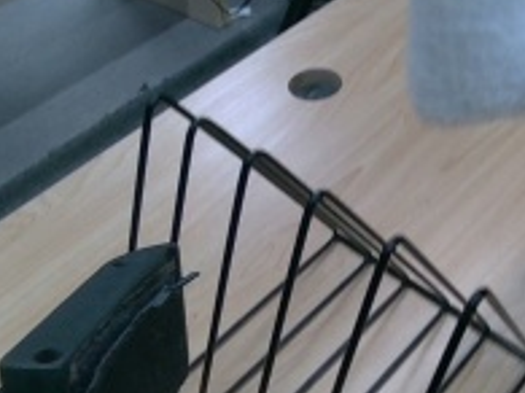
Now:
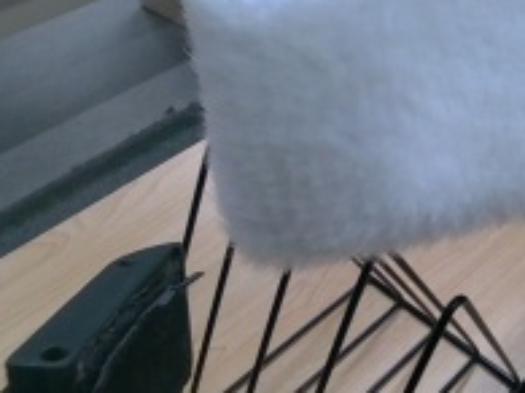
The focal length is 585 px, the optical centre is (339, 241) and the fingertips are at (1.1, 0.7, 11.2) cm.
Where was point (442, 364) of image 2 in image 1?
[414, 316]
